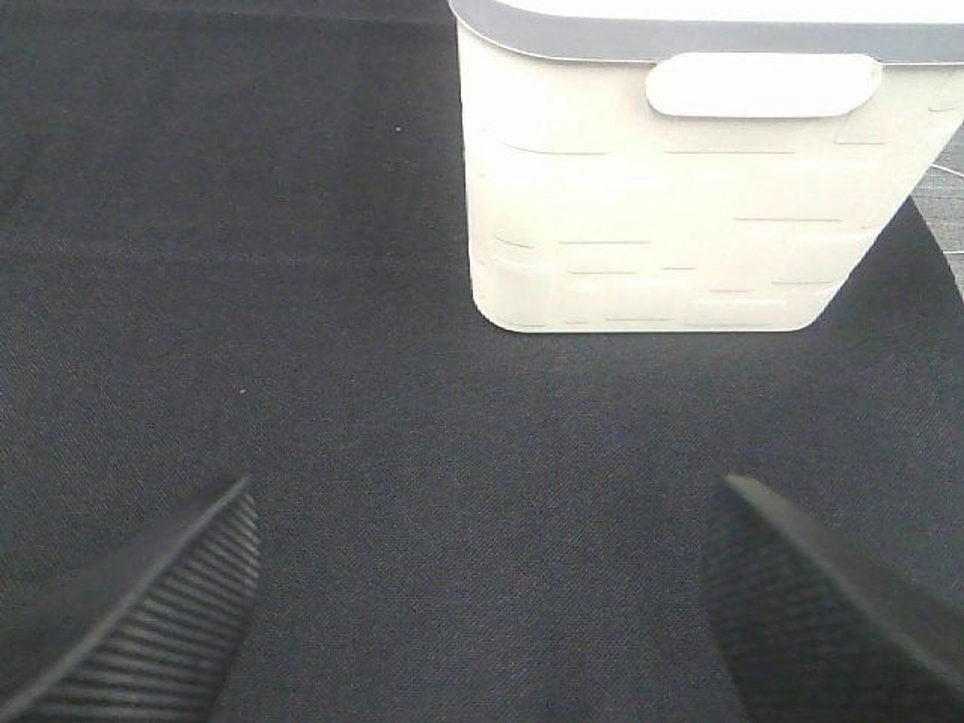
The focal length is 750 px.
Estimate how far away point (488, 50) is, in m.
0.293
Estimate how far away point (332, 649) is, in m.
0.343
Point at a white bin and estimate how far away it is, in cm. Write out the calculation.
Pixel: (649, 196)
Edge pixels: (466, 166), (930, 166)
Size in the image = 930 - 466 = 464 px
Real size ~ 20.9 cm
Depth = focal length * real size / size in the image = 750 * 20.9 / 464 = 33.8 cm
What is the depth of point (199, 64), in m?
0.615
